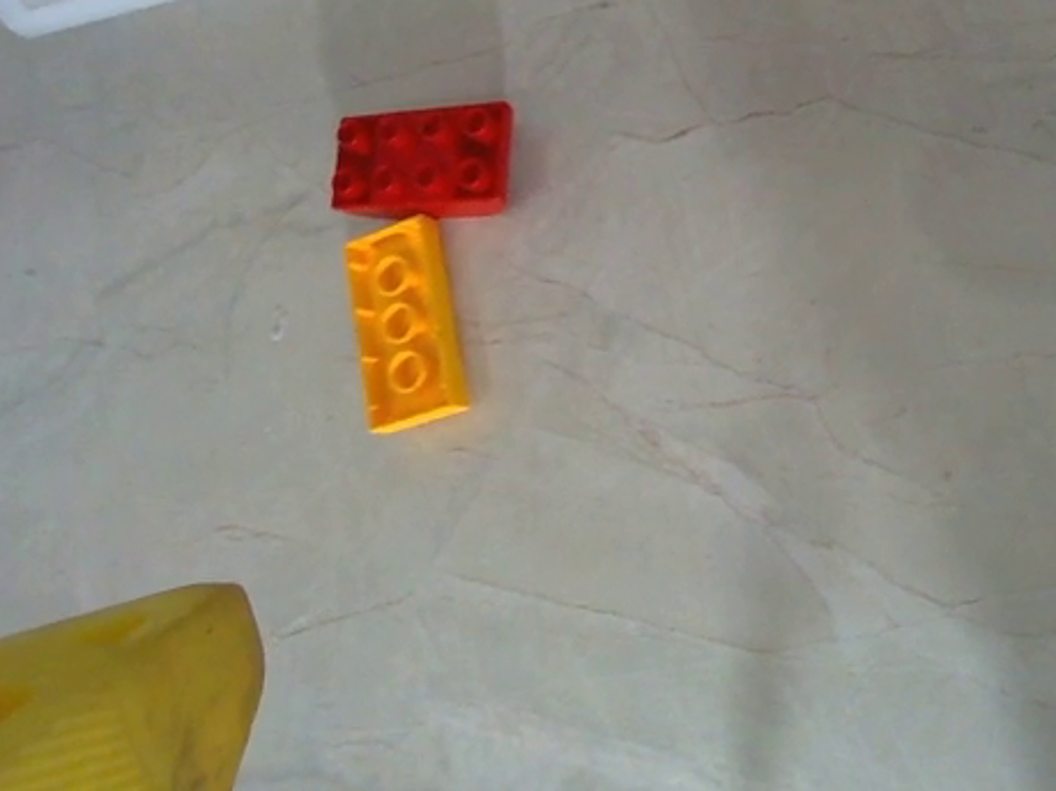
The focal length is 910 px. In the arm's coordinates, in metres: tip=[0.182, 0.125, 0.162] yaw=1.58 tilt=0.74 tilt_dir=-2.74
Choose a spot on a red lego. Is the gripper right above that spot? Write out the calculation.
Red lego: pixel (431, 159)
Where the gripper would land: (869, 540)
Offset right in the picture ≈ -0.126 m
Offset up in the picture ≈ 0.115 m
Picture right, in the arm's axes = (cos(yaw), sin(yaw)) = (cos(1.58), sin(1.58)) = (-0.009, 1.000)
Picture up, in the arm's axes = (-sin(yaw), cos(yaw)) = (-1.000, -0.009)
Move = offset right * picture right + offset up * picture up = -0.126 * (-0.009, 1.000) + 0.115 * (-1.000, -0.009) = (-0.114, -0.127) m
New position = tip + move = (0.182, 0.125) + (-0.114, -0.127) = (0.068, -0.002) m
Distance to move = sqrt((-0.114)^2 + (-0.127)^2) = 0.171 m
Lined up (within 0.02 m)? 0.171 >= 0.02, so no
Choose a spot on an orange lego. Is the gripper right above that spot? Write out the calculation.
Orange lego: pixel (415, 382)
Where the gripper would land: (869, 540)
Offset right in the picture ≈ -0.137 m
Offset up in the picture ≈ 0.047 m
Picture right, in the arm's axes = (cos(yaw), sin(yaw)) = (cos(1.58), sin(1.58)) = (-0.009, 1.000)
Picture up, in the arm's axes = (-sin(yaw), cos(yaw)) = (-1.000, -0.009)
Move = offset right * picture right + offset up * picture up = -0.137 * (-0.009, 1.000) + 0.047 * (-1.000, -0.009) = (-0.046, -0.137) m
New position = tip + move = (0.182, 0.125) + (-0.046, -0.137) = (0.136, -0.012) m
Distance to move = sqrt((-0.046)^2 + (-0.137)^2) = 0.145 m
Lined up (within 0.02 m)? 0.145 >= 0.02, so no
